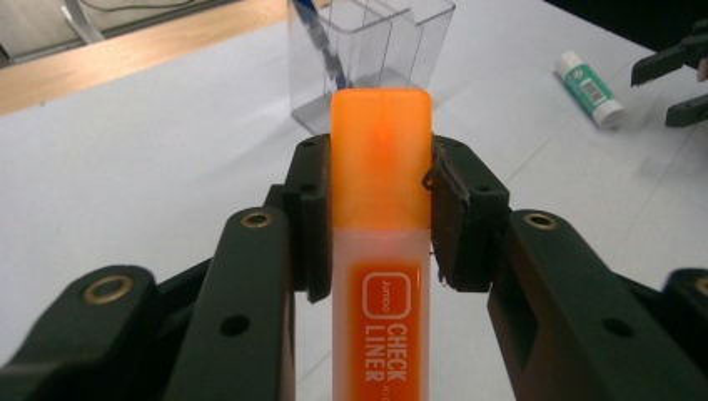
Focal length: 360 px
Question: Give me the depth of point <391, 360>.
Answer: 8.6 centimeters

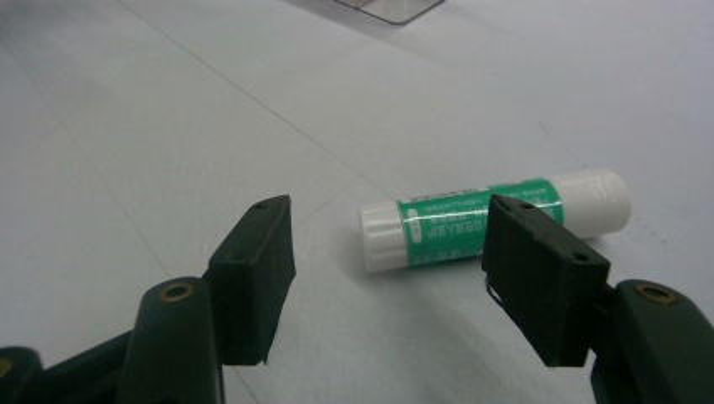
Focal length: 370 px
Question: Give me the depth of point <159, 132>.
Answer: 20.8 centimeters

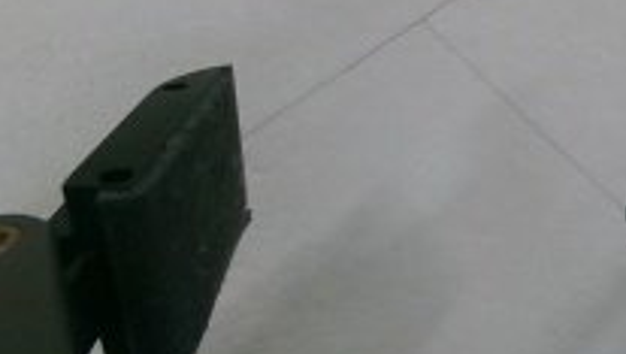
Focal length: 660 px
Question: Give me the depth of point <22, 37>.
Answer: 16.1 centimeters

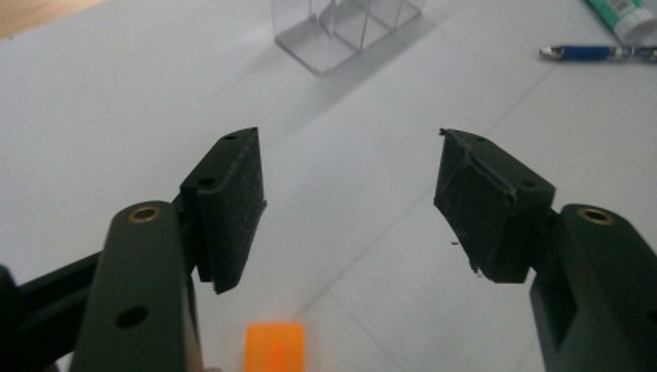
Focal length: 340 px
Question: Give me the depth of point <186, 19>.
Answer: 27.6 centimeters

